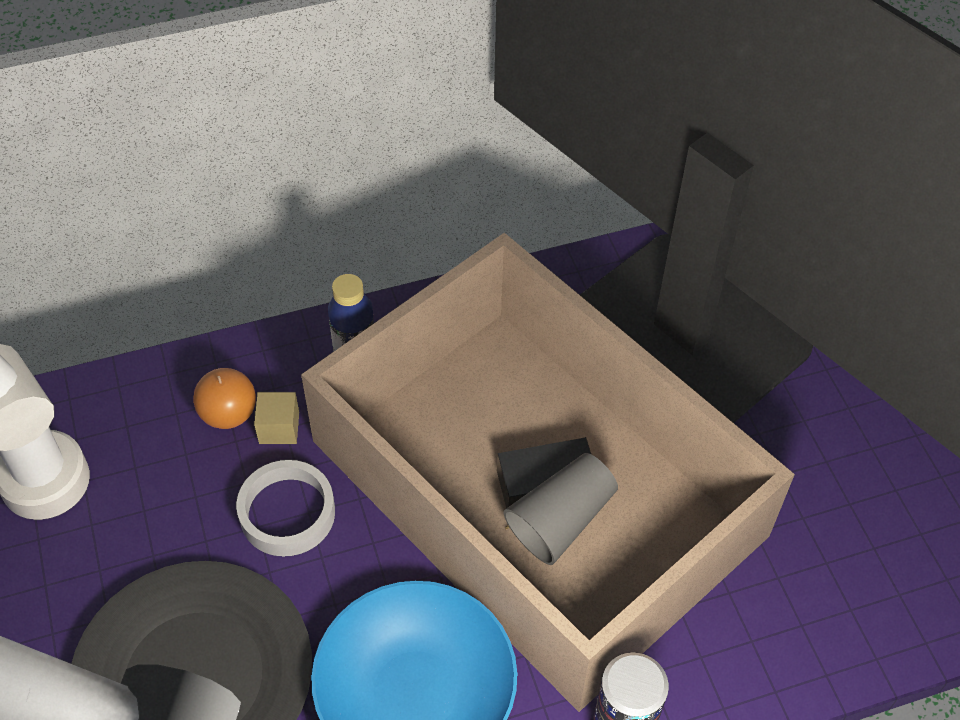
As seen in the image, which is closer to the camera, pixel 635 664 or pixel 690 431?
pixel 635 664

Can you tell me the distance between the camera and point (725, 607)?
4.059 feet

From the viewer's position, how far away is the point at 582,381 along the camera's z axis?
4.490ft

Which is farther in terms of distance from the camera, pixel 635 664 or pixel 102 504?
pixel 102 504

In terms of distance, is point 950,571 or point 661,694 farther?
point 950,571

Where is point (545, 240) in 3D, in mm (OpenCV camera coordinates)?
(88, -160, 1768)

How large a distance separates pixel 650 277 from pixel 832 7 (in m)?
0.485

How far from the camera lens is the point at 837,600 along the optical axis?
4.076ft

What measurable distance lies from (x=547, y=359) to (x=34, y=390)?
1.700 feet

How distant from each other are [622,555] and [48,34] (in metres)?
2.092

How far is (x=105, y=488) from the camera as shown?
4.276ft

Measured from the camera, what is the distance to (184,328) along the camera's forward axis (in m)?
1.677

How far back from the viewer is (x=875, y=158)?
1.062 metres

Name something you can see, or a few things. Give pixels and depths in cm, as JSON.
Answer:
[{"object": "monitor", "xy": [764, 184], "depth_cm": 118.5}]

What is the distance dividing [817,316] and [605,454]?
0.250 m

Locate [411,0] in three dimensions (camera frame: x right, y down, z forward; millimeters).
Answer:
(-71, -372, 1371)

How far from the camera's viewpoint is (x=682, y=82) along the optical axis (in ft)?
3.906

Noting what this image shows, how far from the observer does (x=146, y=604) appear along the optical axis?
122.1 centimetres
